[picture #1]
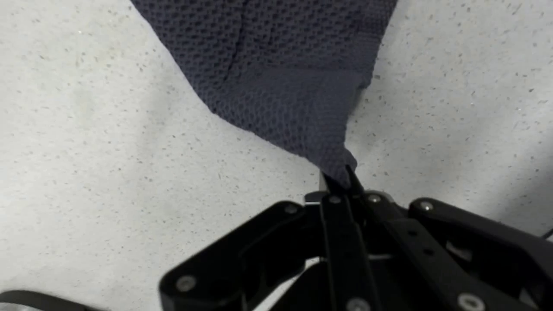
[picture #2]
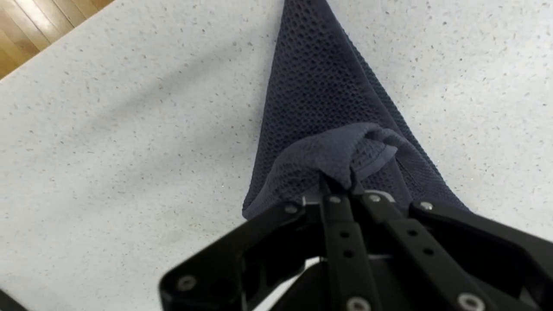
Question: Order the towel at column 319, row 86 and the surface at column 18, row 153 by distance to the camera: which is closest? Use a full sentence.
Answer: Between the towel at column 319, row 86 and the surface at column 18, row 153, the one more in the foreground is the towel at column 319, row 86.

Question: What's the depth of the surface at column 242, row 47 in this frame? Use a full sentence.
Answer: The distance between the lens and the surface at column 242, row 47 is 248 mm.

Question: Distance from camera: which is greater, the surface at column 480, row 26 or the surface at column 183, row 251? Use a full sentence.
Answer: In this photo, of the surface at column 480, row 26 and the surface at column 183, row 251, the more distant one is the surface at column 183, row 251.

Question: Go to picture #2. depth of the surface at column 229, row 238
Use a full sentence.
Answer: The camera sees the surface at column 229, row 238 at a depth of 103 mm.

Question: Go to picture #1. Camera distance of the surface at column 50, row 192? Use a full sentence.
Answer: The distance between the lens and the surface at column 50, row 192 is 286 mm.

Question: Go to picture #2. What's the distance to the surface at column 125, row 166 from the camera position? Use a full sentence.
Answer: The surface at column 125, row 166 has a depth from the camera of 312 mm.

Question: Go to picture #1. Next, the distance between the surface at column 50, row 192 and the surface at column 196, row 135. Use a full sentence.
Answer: Measured point to point, the surface at column 50, row 192 and the surface at column 196, row 135 are 156 mm apart.

